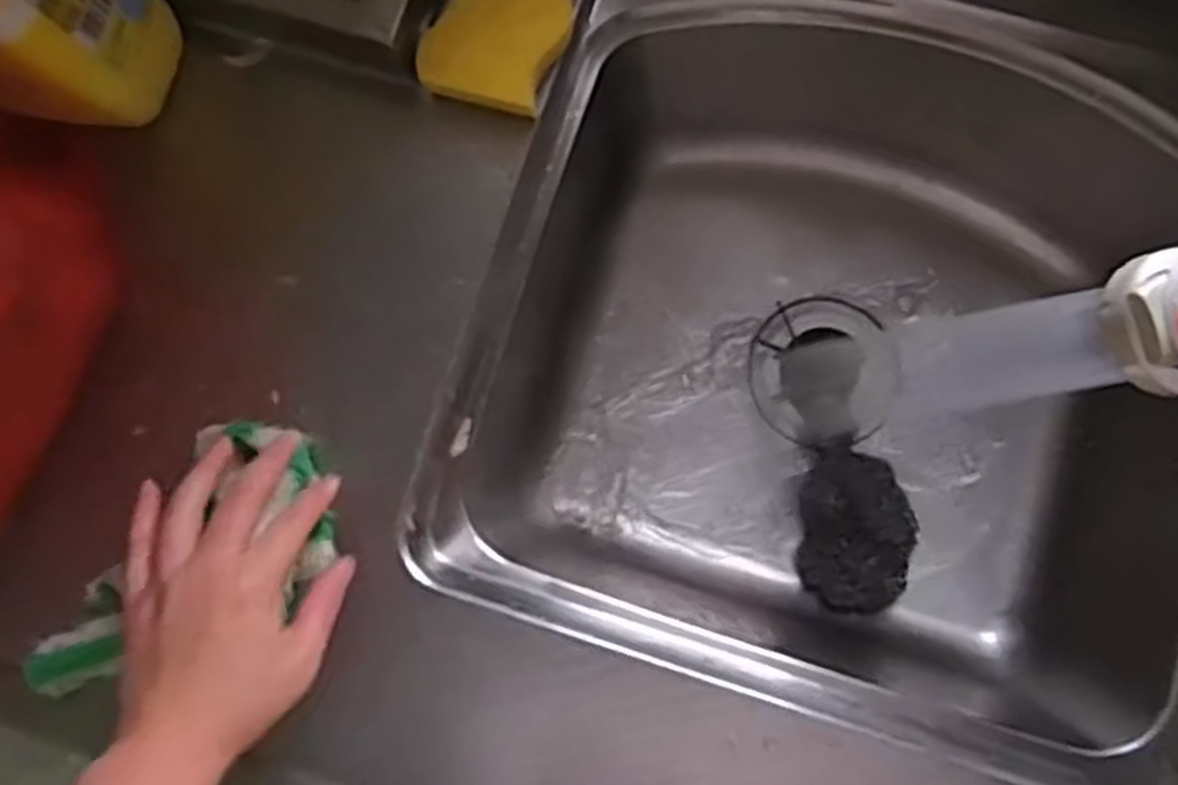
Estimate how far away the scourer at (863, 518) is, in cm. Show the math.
Edge pixels: (843, 442), (843, 615)
Actual span ≈ 12.0 cm
Span in the image = 615 - 442 = 173 px
Focal length ≈ 990 px
Depth = focal length × actual span / span in the image = 990 × 12.0 / 173 = 68.7 cm
